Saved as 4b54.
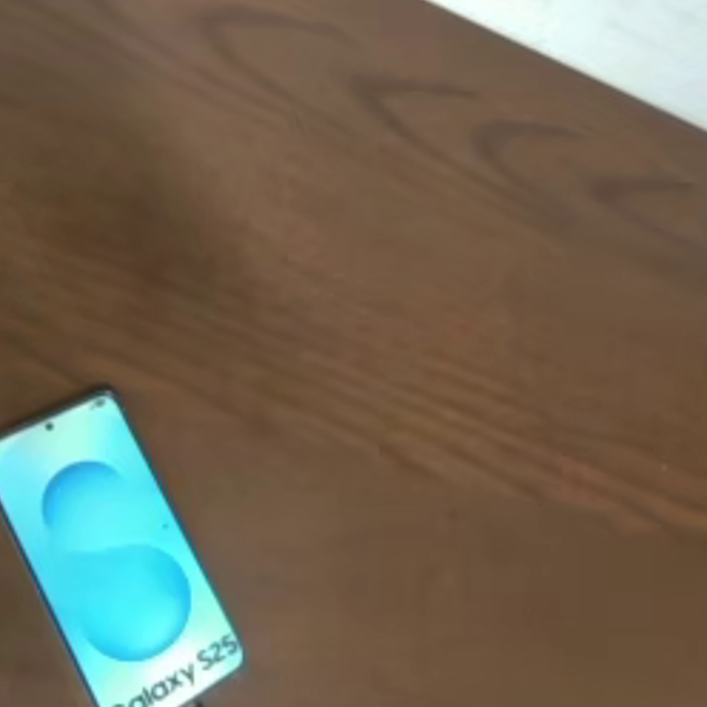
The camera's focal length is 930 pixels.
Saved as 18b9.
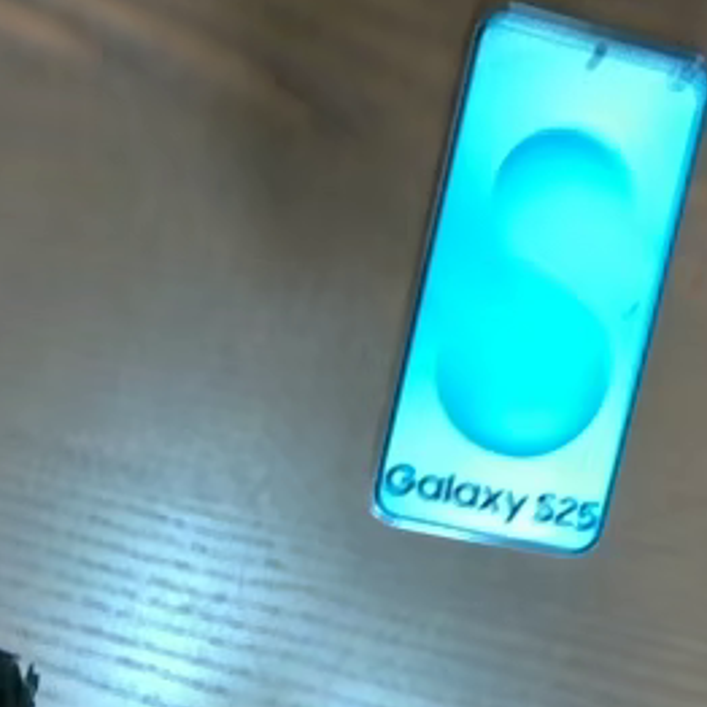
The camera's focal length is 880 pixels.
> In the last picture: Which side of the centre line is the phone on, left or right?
Right.
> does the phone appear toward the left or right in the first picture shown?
Left.
